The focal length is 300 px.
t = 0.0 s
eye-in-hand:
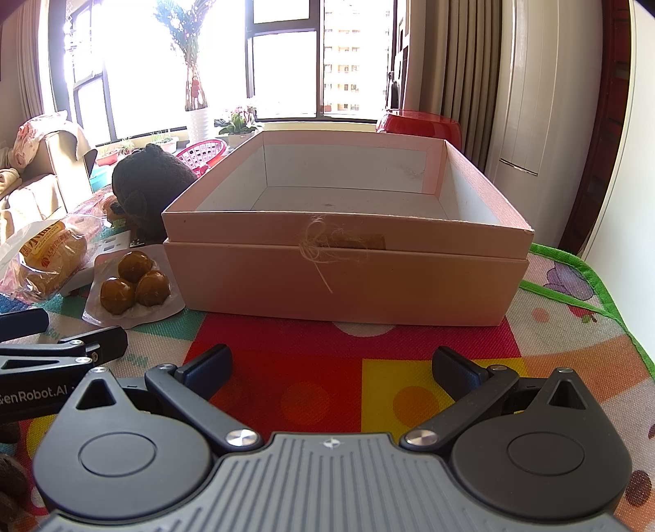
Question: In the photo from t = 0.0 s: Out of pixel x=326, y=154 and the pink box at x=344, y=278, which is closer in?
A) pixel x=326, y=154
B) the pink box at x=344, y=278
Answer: B) the pink box at x=344, y=278

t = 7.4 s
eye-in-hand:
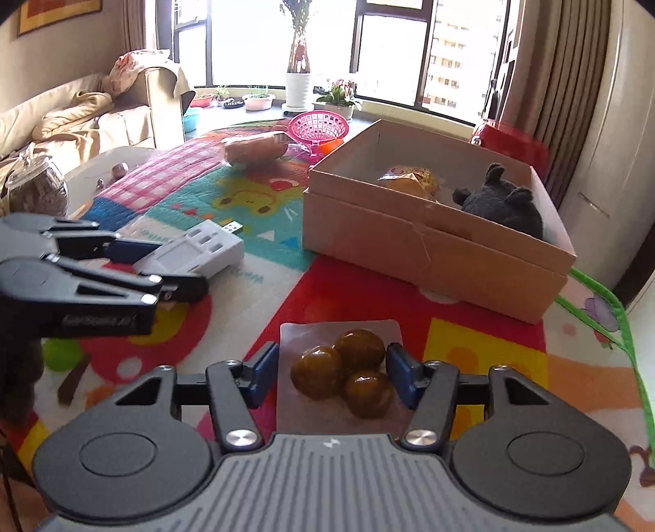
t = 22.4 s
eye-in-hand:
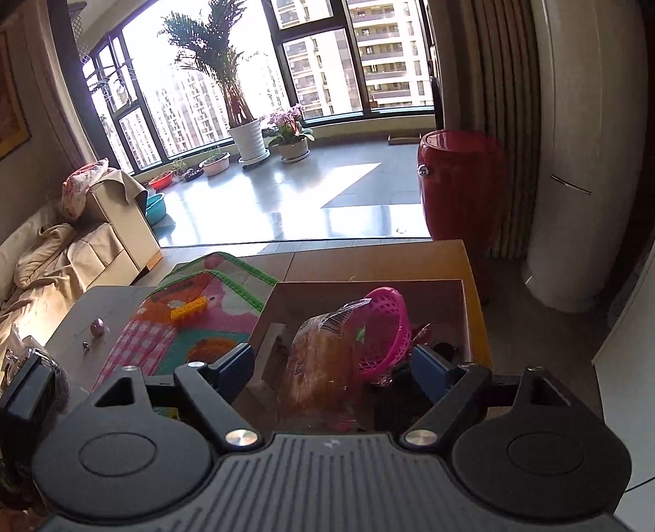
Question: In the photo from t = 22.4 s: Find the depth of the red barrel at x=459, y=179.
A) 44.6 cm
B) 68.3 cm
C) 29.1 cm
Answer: B) 68.3 cm

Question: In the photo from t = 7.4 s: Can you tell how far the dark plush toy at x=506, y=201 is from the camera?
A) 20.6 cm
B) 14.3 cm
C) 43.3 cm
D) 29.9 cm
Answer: A) 20.6 cm

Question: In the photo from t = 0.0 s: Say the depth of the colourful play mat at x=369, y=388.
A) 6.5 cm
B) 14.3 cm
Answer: B) 14.3 cm

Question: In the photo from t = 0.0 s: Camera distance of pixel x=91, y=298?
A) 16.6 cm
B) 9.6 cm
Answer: A) 16.6 cm

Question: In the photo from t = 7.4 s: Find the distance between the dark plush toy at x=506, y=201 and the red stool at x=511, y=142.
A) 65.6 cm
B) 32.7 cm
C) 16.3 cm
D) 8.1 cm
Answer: A) 65.6 cm

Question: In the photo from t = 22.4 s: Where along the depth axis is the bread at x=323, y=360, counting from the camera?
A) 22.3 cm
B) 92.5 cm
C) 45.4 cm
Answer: A) 22.3 cm

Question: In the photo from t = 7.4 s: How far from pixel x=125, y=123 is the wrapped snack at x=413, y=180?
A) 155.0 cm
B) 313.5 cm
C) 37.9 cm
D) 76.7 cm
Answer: A) 155.0 cm

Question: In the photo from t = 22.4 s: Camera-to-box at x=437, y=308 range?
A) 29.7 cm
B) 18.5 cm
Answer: A) 29.7 cm

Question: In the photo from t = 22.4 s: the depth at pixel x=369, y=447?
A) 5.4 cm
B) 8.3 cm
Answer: A) 5.4 cm

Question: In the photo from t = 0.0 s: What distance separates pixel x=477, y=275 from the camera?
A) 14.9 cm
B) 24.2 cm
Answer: A) 14.9 cm

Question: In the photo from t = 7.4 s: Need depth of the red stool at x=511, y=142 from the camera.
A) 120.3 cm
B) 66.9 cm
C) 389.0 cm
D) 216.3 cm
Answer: B) 66.9 cm

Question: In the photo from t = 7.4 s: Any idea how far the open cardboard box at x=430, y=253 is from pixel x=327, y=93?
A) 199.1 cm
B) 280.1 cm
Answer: B) 280.1 cm

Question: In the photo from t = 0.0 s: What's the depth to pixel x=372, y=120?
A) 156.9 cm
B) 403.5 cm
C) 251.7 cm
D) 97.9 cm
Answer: C) 251.7 cm

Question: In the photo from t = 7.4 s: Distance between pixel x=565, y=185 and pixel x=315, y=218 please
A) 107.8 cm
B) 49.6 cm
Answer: A) 107.8 cm

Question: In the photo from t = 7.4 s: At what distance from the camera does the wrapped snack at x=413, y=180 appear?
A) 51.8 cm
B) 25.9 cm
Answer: B) 25.9 cm

